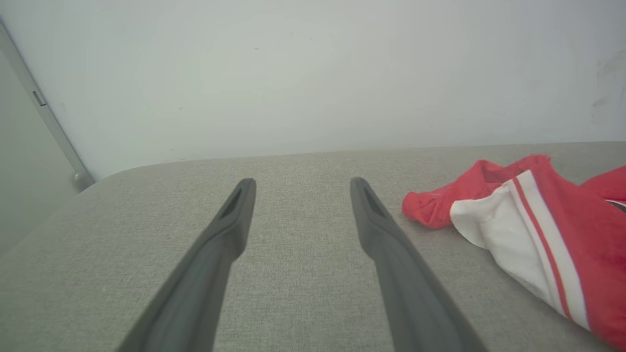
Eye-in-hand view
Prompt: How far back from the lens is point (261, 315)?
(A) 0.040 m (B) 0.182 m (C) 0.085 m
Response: B

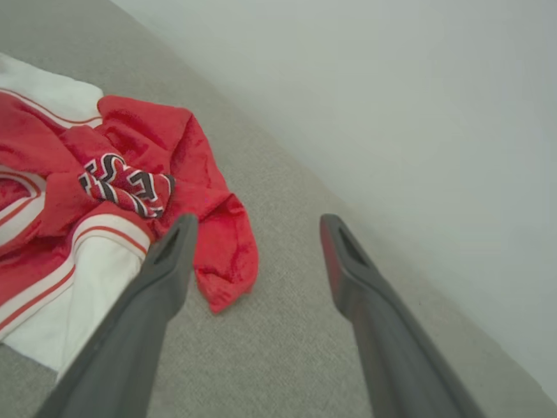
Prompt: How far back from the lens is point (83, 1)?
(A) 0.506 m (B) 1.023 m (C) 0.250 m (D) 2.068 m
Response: A

